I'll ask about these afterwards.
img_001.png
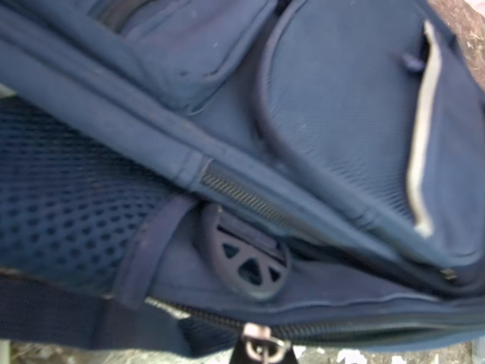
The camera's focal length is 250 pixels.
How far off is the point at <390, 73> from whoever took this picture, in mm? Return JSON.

{"result_mm": 157}

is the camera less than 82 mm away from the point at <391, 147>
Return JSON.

{"result": false}

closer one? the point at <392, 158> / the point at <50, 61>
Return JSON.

{"result": "point at <50, 61>"}

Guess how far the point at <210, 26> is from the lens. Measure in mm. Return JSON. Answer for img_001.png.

{"result_mm": 112}

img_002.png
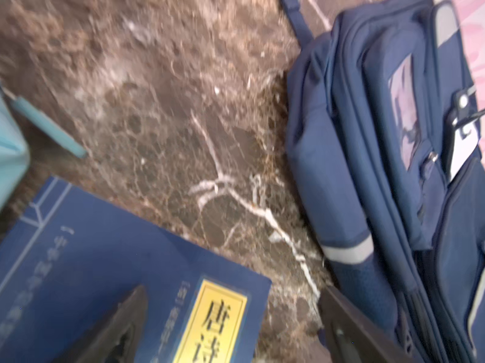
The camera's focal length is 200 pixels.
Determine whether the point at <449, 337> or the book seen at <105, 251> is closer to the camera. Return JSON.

{"result": "book seen at <105, 251>"}

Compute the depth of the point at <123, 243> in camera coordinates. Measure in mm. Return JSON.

{"result_mm": 95}

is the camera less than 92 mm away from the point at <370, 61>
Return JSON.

{"result": false}

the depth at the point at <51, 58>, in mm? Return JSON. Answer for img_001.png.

{"result_mm": 81}

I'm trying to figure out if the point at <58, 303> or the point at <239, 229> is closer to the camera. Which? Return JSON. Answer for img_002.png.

{"result": "point at <58, 303>"}

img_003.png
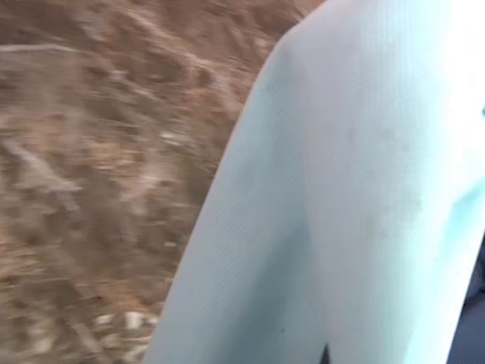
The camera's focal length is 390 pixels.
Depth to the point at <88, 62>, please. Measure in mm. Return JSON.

{"result_mm": 304}

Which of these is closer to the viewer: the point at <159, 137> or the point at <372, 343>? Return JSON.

{"result": "point at <372, 343>"}

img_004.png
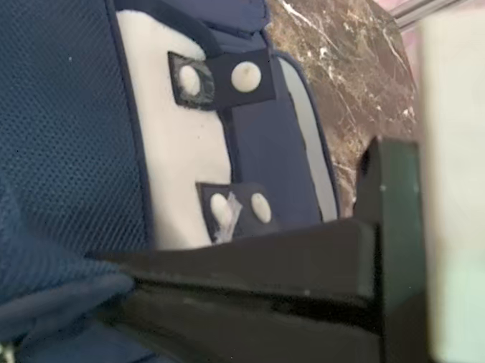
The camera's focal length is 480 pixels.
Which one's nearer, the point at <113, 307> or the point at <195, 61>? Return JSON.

{"result": "point at <113, 307>"}

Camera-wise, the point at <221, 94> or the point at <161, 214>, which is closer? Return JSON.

{"result": "point at <161, 214>"}

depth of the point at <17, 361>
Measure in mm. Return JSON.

{"result_mm": 119}

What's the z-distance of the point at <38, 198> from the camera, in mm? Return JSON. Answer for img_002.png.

{"result_mm": 80}

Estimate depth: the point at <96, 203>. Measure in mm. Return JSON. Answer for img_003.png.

{"result_mm": 291}

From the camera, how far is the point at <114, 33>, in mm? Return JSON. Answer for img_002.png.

{"result_mm": 111}

